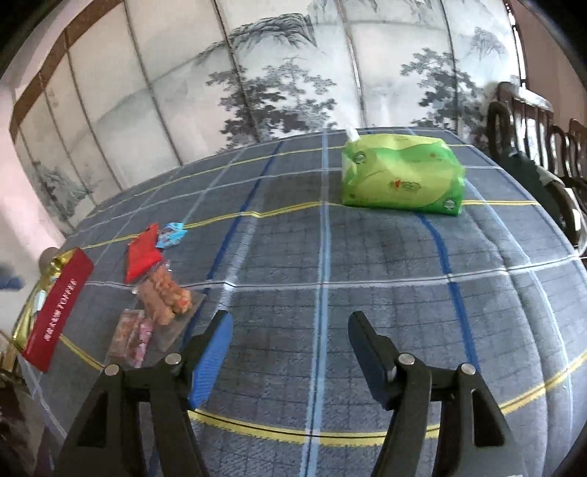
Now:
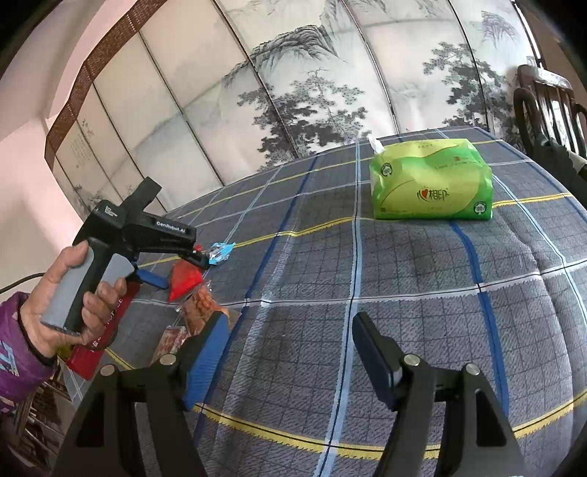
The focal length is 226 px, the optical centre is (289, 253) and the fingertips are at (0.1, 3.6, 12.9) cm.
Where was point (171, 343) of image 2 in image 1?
[129, 329]
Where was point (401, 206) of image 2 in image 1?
[371, 194]
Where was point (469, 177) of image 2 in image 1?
[442, 174]
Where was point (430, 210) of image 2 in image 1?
[400, 201]
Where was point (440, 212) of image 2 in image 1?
[410, 203]
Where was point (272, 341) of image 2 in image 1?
[238, 327]
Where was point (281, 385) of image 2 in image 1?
[250, 374]
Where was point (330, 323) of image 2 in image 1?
[301, 310]
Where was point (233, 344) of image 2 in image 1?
[196, 329]
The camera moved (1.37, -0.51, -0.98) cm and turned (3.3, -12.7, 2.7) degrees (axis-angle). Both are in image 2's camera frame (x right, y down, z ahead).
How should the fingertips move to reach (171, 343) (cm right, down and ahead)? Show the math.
Match in image 1: (129, 329)
Lens distortion: too large to triangulate
Depth ≈ 18.2 cm
Right of the camera ≈ -11.3 cm
Down from the camera ≈ 8.6 cm
Offset = (right, down, depth) - fingertips = (-11.3, 8.6, 18.2) - (0.1, 3.6, 12.9) = (-11.4, 5.0, 5.3) cm
If I closed now, would that point be between the fingertips? no
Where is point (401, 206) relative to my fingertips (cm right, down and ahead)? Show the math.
Match in image 1: (371, 194)
Lens distortion: too large to triangulate
Depth ≈ 20.0 cm
Right of the camera ≈ 11.0 cm
Down from the camera ≈ -4.7 cm
Offset = (right, down, depth) - fingertips = (11.0, -4.7, 20.0) - (0.1, 3.6, 12.9) = (10.9, -8.3, 7.1) cm
If I closed now, would that point be between the fingertips? no
